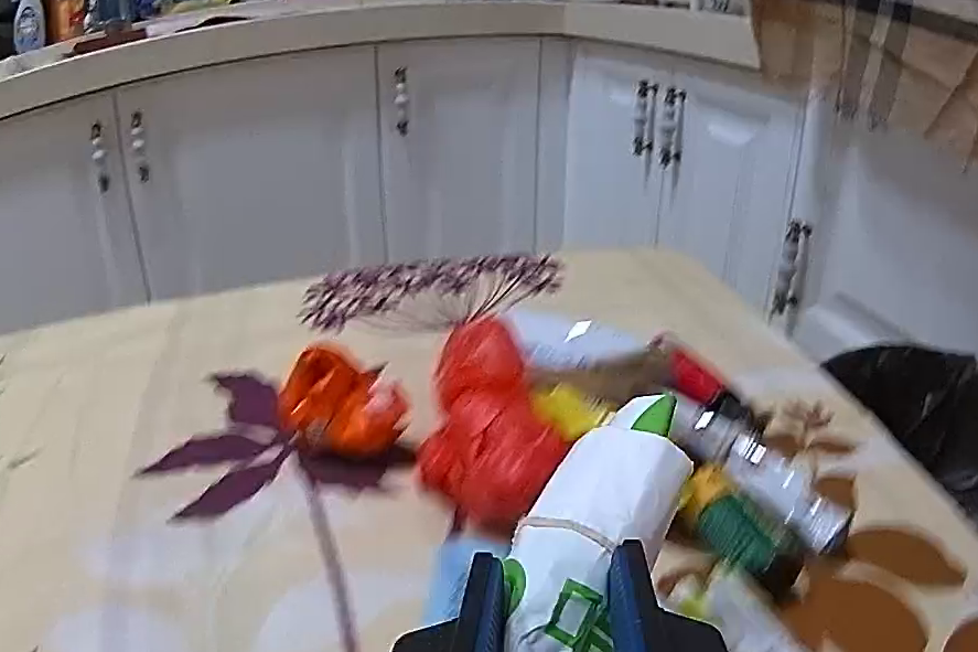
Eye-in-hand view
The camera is 18.1 centimetres above the table.
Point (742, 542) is 1.7 centimetres above the table.
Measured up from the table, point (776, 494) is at 1.5 centimetres.
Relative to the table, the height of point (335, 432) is 1.7 centimetres.
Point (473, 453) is 3.3 centimetres above the table.
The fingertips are 7.8 centimetres off the table.
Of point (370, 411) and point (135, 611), point (135, 611) is lower.
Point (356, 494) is 0.0 centimetres above the table.
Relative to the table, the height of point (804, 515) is 1.5 centimetres.
